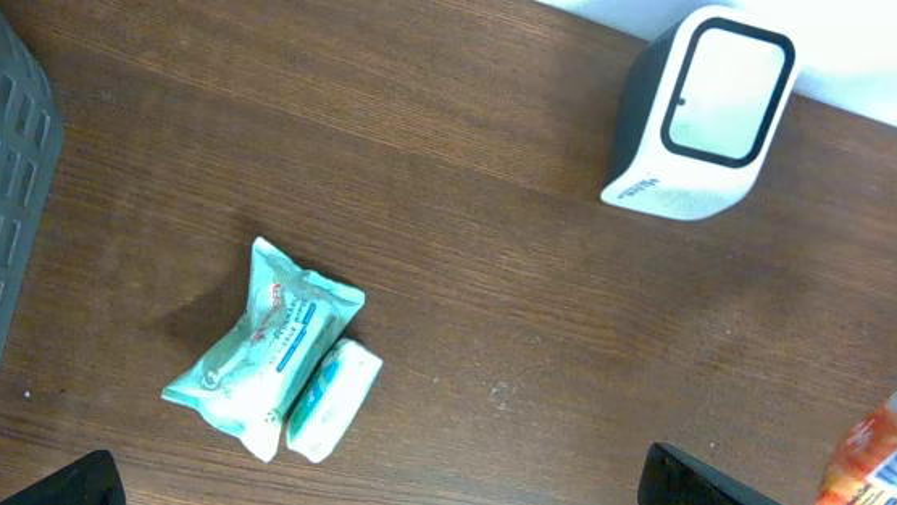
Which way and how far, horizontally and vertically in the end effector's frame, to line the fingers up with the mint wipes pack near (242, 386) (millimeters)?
left by 87 mm; down by 120 mm
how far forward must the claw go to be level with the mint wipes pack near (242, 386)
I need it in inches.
about 7.5 in
